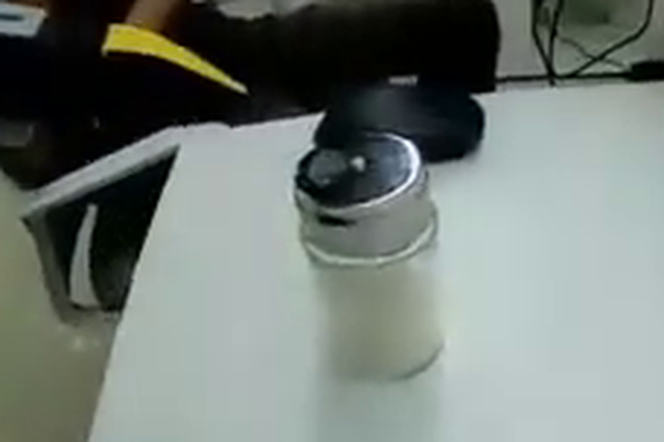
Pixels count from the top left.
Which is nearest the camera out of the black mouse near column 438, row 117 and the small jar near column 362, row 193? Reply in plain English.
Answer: Comparing the black mouse near column 438, row 117 with the small jar near column 362, row 193, the nearer to the camera is the small jar.
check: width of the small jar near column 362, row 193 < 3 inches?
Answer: yep
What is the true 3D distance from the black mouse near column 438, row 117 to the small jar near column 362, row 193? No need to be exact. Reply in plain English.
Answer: The black mouse near column 438, row 117 and the small jar near column 362, row 193 sit about 18 centimeters from each other.
